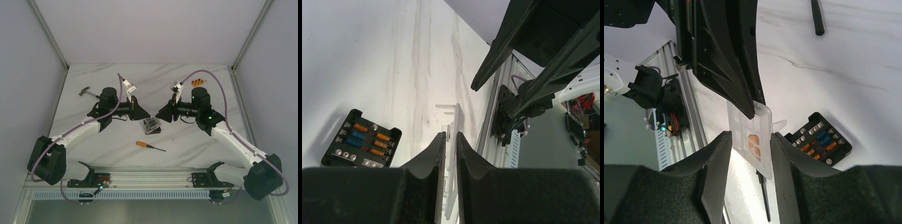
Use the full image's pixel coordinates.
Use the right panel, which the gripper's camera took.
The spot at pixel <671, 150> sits 0.494 meters from the camera.
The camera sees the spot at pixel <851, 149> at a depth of 0.291 meters.
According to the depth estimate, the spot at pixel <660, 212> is 0.043 meters from the camera.
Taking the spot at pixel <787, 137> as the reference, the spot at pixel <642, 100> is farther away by 0.102 meters.
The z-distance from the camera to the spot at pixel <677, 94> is 0.550 meters.
